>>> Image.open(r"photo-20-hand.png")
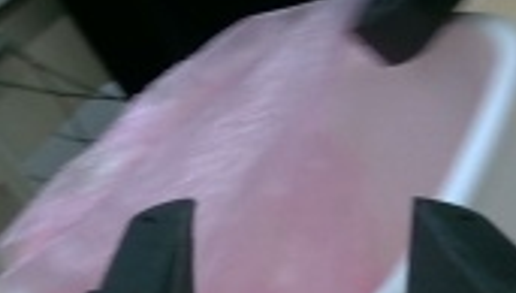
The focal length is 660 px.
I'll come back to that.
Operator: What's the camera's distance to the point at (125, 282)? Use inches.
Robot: Roughly 3.1 inches from the viewpoint.
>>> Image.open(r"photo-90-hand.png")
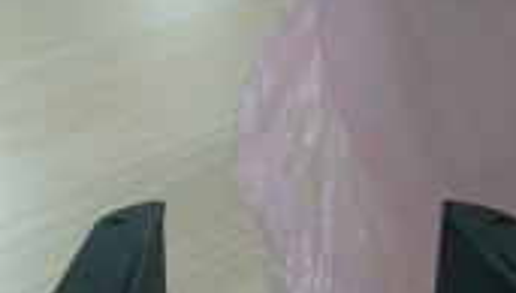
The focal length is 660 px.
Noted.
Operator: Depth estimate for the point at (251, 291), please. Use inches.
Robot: It's 9.1 inches away.
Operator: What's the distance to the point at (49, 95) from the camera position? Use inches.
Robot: It's 13.2 inches away.
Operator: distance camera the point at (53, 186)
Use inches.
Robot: 10.9 inches.
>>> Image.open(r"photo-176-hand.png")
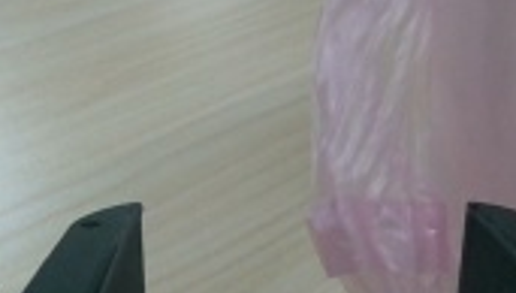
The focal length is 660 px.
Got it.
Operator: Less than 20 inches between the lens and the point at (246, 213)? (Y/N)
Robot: Y
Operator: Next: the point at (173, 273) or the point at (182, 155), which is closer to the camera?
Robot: the point at (173, 273)
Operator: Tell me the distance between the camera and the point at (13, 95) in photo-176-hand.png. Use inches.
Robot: It's roughly 11.3 inches from the lens.
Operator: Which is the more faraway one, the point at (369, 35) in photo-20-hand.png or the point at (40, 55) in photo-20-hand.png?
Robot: That's the point at (40, 55) in photo-20-hand.png.
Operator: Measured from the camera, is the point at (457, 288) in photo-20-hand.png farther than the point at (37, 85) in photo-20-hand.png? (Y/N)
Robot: N
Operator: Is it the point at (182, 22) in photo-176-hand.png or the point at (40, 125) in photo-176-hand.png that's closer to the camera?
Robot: Looks like the point at (40, 125) in photo-176-hand.png.
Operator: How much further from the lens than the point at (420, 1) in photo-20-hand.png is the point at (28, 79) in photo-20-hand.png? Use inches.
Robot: About 63.3 inches further away.
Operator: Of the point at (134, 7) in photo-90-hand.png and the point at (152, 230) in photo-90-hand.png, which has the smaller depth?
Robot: The closer one is the point at (152, 230) in photo-90-hand.png.
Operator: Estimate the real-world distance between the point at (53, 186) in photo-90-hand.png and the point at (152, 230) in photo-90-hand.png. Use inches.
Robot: roughly 7.7 inches
